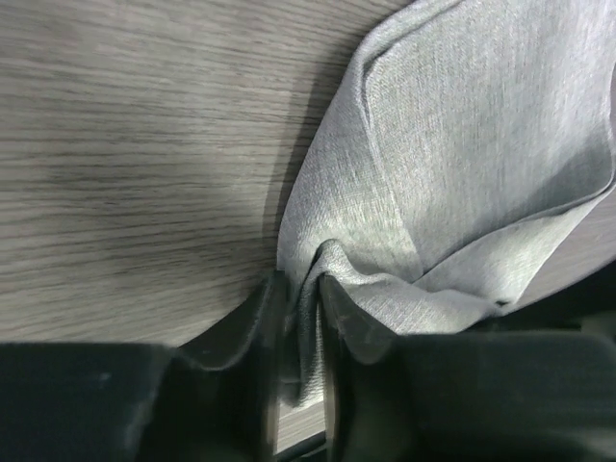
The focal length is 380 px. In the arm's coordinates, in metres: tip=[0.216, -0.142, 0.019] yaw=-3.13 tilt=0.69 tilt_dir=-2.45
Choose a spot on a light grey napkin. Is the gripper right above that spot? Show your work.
Light grey napkin: at (460, 153)
Spot straight below the gripper: (300, 279)
Error right in the image ≈ 0.094 m
Error up in the image ≈ 0.037 m
Image right, in the arm's axes = (cos(yaw), sin(yaw)) = (cos(-3.13), sin(-3.13)) = (-1.000, -0.012)
Image up, in the arm's axes = (-sin(yaw), cos(yaw)) = (0.012, -1.000)
Move = error right * image right + error up * image up = 0.094 * (-1.000, -0.012) + 0.037 * (0.012, -1.000) = (-0.094, -0.038) m
New position = tip + move = (0.216, -0.142) + (-0.094, -0.038) = (0.122, -0.180) m
Distance to move = sqrt((-0.094)^2 + (-0.038)^2) = 0.101 m
Lined up (within 0.02 m)? 0.101 >= 0.02, so no
